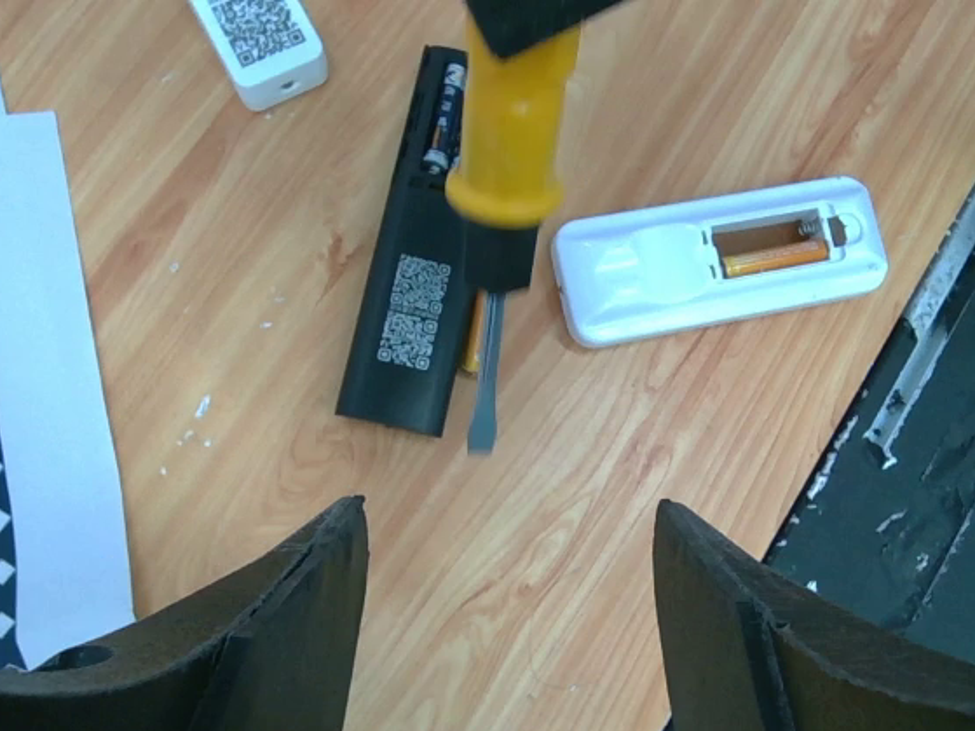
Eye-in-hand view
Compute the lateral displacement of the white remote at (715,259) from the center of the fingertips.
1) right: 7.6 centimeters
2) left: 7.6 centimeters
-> 1
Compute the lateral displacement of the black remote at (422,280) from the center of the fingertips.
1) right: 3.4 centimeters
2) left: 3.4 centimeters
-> 2
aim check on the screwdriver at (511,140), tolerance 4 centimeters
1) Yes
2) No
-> 2
